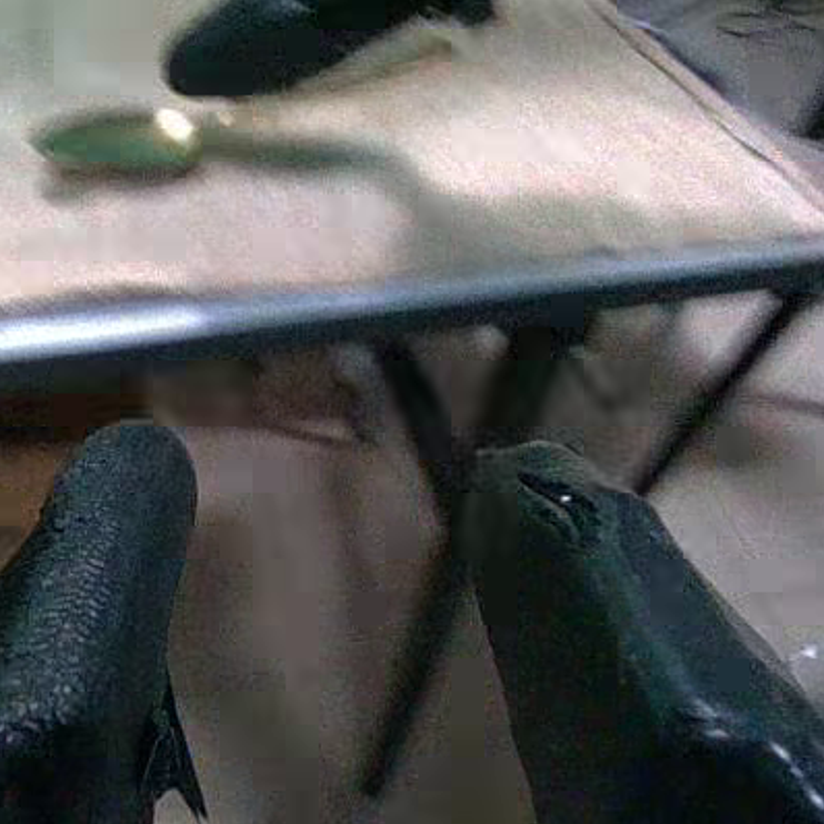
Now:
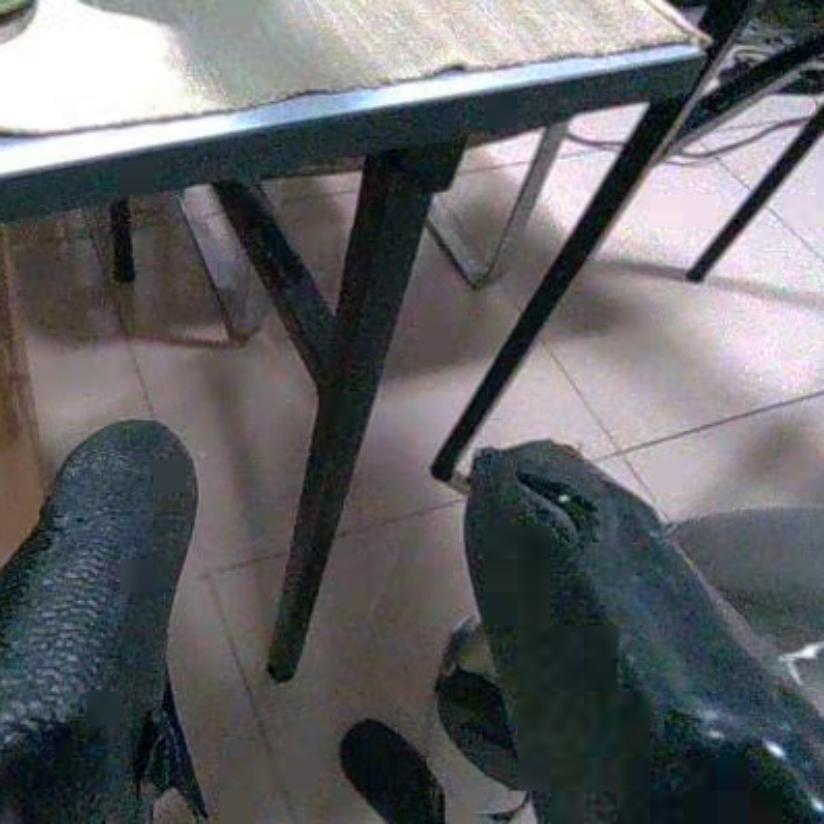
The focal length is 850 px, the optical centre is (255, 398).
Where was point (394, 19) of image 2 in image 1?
[544, 200]
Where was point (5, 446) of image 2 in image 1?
hidden
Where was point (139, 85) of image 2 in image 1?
[302, 254]
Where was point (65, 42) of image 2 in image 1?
[239, 208]
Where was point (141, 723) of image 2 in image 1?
on the gripper
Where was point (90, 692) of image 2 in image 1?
on the gripper
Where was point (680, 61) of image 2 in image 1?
out of view
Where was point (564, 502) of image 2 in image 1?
on the gripper
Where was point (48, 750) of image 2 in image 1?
on the gripper
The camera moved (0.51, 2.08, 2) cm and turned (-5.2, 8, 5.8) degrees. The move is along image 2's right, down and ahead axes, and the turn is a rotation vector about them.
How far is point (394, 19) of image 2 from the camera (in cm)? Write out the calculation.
Same point in image 1: (544, 200)
Lens distortion: small
Without the rotation = (544, 200) rotated by (5.2, -8, -5.8) degrees = (398, 103)
Parallax in y = 103 − 19 = 84 px
Pixels from centre = 103 − 398 = -295 px
Depth = (focal length × move down − pixels from centre × move ahead) ÷ parallax = (850 × 2.08 − (-295) × 2) ÷ 84 = (1768 − (-590)) ÷ 84 = 2358 ÷ 84 = 28.1 cm
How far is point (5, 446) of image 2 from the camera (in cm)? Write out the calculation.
Same point in image 1: hidden, so can't triangulate
Estimated depth ≈ 49.7 cm
